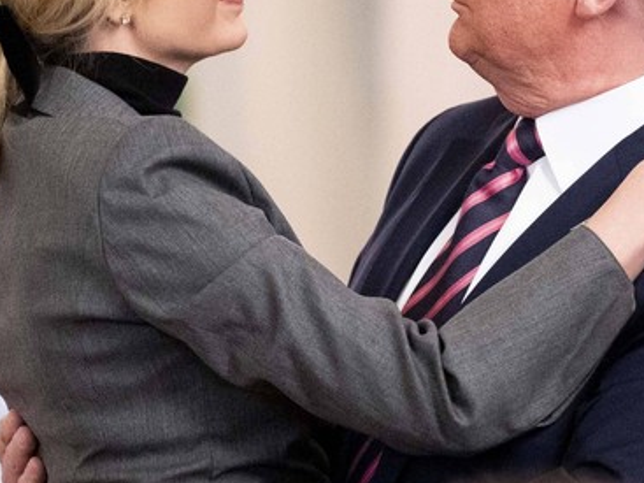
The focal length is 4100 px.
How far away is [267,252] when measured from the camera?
4.24 m

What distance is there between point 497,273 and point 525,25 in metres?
0.40

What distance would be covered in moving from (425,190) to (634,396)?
1.01 meters

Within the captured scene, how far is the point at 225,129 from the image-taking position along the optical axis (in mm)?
12627

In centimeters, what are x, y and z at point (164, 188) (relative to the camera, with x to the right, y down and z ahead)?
(-17, -6, 430)

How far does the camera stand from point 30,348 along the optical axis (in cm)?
448

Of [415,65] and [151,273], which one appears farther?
[415,65]

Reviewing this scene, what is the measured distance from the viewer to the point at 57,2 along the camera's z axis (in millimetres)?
4541

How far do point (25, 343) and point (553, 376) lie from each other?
598mm

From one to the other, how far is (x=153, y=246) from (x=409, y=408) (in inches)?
12.5

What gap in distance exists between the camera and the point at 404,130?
11.9 metres

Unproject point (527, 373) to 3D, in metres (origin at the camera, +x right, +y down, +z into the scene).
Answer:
(0.21, 0.14, 4.25)

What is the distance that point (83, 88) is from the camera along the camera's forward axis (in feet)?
14.9

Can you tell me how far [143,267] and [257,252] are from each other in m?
0.12

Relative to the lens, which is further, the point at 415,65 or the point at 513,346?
the point at 415,65

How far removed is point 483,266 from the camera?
4.73 meters

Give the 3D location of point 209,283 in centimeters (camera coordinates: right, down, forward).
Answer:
(-12, 4, 423)

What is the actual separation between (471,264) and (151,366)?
0.50 m

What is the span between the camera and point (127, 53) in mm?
4630

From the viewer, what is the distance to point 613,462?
168 inches
